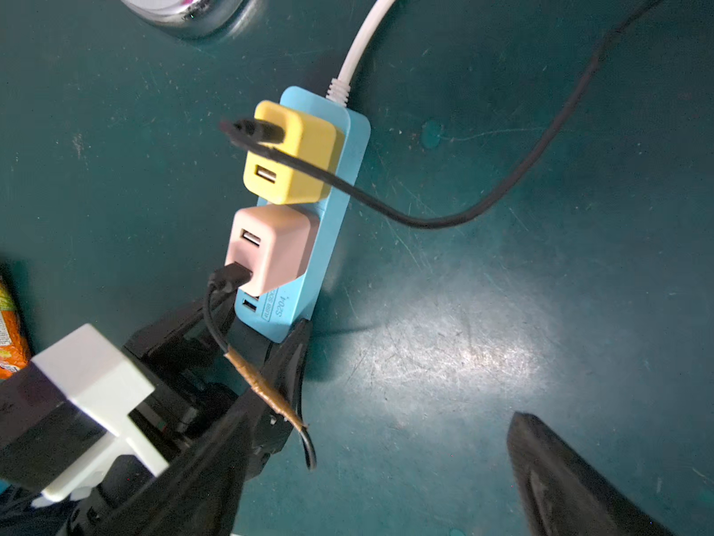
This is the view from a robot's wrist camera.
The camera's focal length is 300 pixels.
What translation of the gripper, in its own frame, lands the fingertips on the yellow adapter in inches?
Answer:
left by 1.1, up by 2.8, forward by 3.9
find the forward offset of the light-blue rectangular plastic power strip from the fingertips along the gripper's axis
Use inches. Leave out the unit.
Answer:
4.7
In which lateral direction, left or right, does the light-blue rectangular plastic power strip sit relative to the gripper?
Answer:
left
